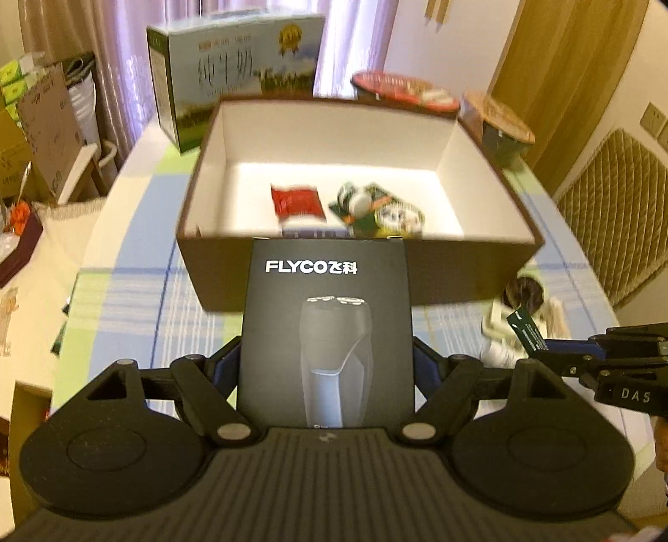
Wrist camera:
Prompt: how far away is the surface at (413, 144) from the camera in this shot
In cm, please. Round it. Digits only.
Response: 44

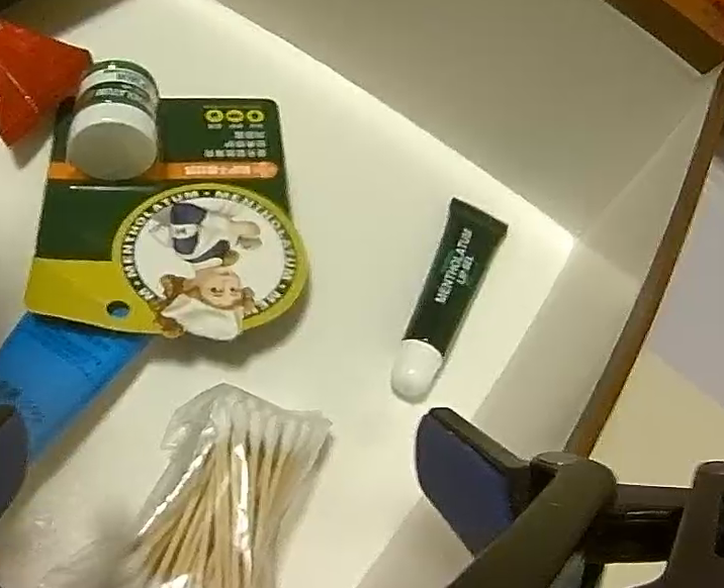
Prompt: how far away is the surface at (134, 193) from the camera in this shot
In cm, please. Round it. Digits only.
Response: 25

